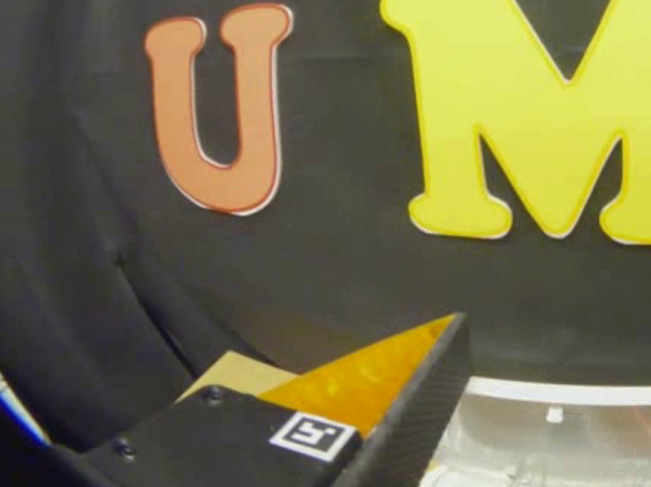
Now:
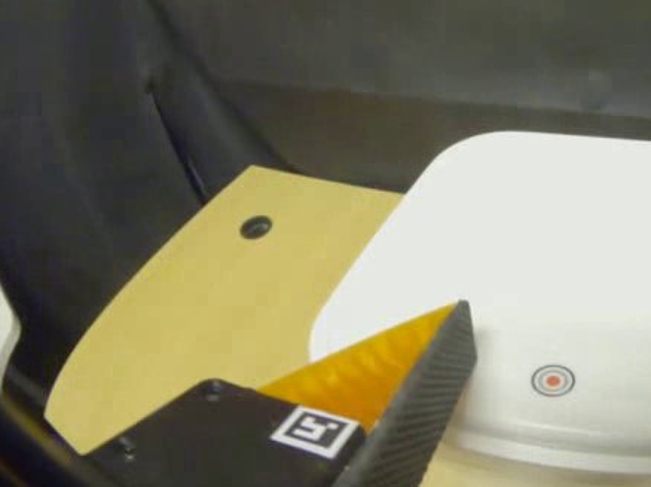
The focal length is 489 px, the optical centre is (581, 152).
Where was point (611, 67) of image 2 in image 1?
[577, 327]
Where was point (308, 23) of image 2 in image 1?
[265, 252]
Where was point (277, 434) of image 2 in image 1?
on the gripper
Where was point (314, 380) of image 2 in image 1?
on the gripper
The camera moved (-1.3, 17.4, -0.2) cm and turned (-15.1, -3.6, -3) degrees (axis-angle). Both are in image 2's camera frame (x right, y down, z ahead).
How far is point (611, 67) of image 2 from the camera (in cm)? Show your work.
In image 1: (577, 327)
Lens distortion: too large to triangulate
Depth ≈ 50.3 cm
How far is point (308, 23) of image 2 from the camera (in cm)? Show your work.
In image 1: (265, 252)
Lens distortion: too large to triangulate
Depth ≈ 54.2 cm
